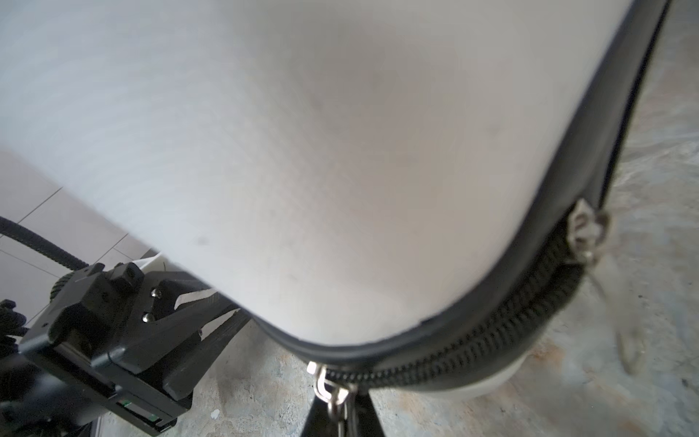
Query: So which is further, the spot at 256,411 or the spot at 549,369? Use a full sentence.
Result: In terms of distance to the camera, between the spot at 256,411 and the spot at 549,369 the larger belongs to the spot at 256,411.
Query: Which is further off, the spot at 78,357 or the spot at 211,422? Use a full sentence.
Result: From the camera's viewpoint, the farther of the spot at 78,357 and the spot at 211,422 is the spot at 211,422.
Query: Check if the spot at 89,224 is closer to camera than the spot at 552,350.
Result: No
